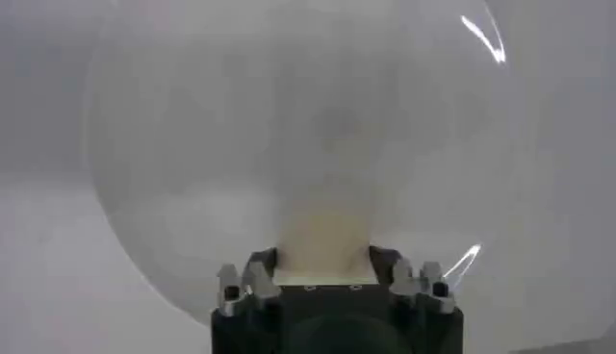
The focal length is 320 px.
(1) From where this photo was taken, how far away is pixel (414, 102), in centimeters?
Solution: 24.5cm
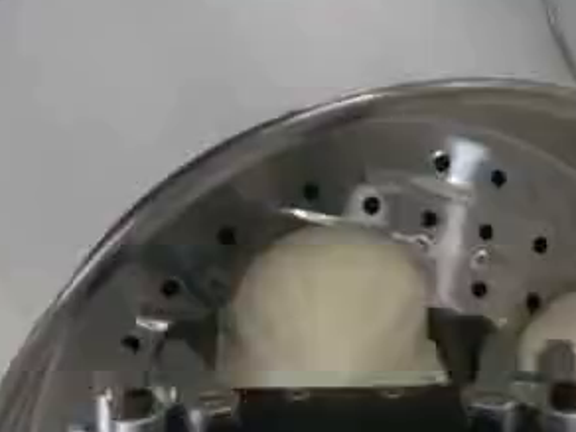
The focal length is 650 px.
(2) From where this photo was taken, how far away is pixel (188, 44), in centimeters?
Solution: 38.1cm
